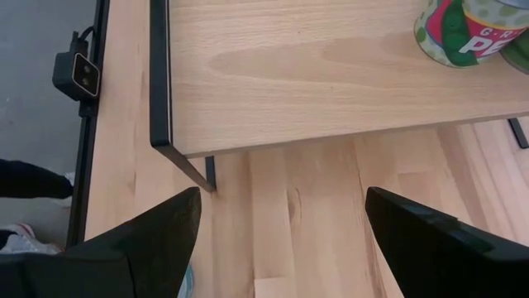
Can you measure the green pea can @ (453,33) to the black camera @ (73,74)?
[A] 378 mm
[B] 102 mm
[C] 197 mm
A
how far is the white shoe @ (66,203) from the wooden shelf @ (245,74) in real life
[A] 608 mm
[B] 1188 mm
B
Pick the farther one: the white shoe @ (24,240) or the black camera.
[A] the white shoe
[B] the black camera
A
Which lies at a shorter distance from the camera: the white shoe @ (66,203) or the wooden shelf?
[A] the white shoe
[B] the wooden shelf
B
